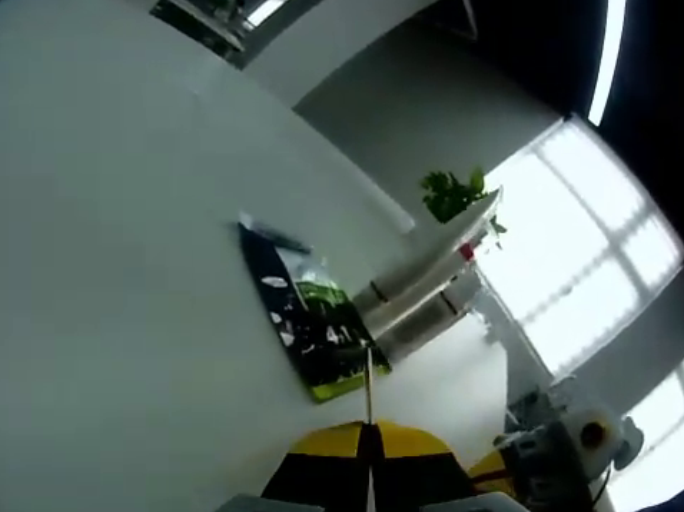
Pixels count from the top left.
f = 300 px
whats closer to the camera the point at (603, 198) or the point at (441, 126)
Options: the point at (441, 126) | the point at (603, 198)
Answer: the point at (603, 198)
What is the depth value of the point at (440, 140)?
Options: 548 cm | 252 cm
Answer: 252 cm
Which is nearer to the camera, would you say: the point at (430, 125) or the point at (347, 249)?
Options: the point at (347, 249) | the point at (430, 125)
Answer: the point at (347, 249)
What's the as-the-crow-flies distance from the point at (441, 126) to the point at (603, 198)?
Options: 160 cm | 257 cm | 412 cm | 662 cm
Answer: 160 cm
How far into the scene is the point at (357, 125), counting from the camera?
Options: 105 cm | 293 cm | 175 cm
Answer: 293 cm
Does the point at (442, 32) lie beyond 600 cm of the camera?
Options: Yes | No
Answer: No
